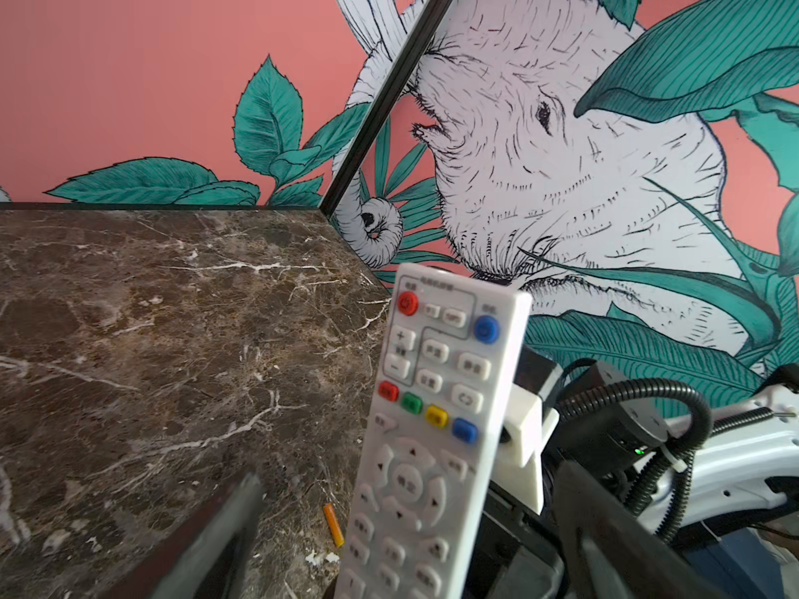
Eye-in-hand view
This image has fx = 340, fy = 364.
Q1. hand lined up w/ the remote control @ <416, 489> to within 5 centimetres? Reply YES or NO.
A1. YES

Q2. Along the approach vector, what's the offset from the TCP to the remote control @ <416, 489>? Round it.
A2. Around 1 centimetre forward.

